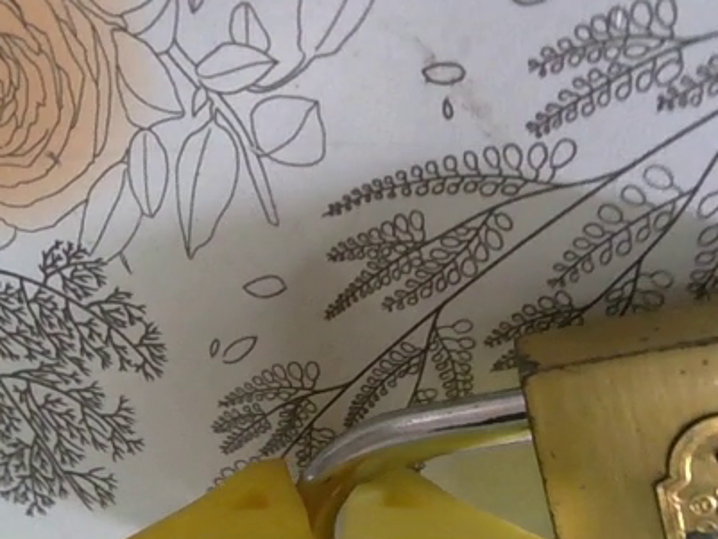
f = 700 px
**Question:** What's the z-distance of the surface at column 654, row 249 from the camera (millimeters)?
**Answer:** 81 millimeters

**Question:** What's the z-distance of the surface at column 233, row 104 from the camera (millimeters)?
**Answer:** 82 millimeters

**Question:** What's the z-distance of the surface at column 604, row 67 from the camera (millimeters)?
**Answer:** 75 millimeters

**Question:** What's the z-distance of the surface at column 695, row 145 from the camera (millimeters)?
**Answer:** 76 millimeters

